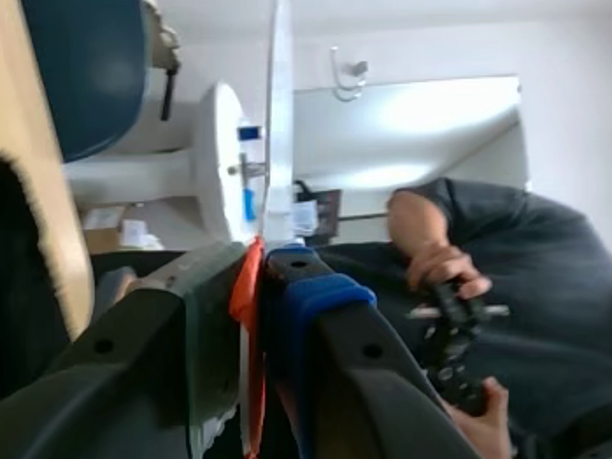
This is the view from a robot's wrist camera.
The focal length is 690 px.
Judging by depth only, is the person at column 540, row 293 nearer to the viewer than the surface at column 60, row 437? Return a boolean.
false
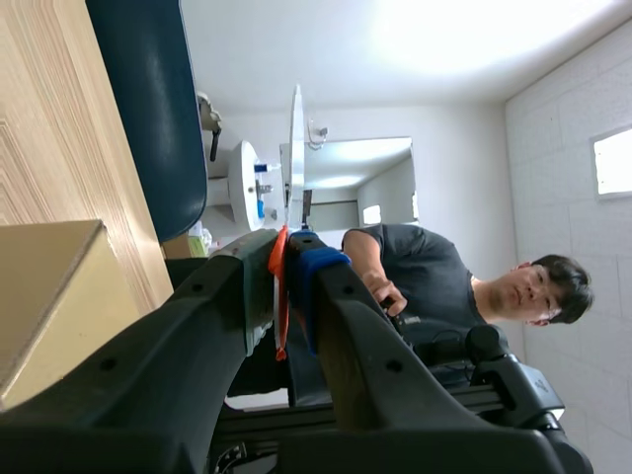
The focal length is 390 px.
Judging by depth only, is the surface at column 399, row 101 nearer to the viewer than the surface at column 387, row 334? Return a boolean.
false
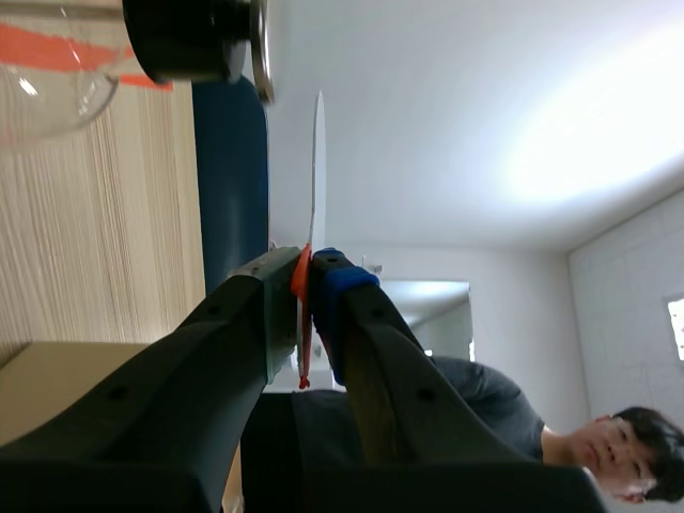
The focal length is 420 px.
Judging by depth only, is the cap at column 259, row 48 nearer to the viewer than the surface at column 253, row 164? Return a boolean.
true
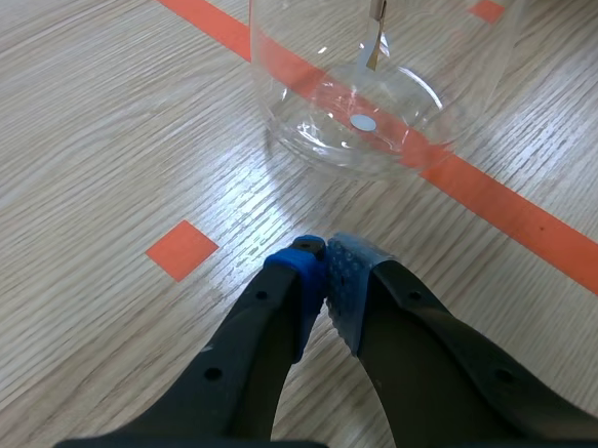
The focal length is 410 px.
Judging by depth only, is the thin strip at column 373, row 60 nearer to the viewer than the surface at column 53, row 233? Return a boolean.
false
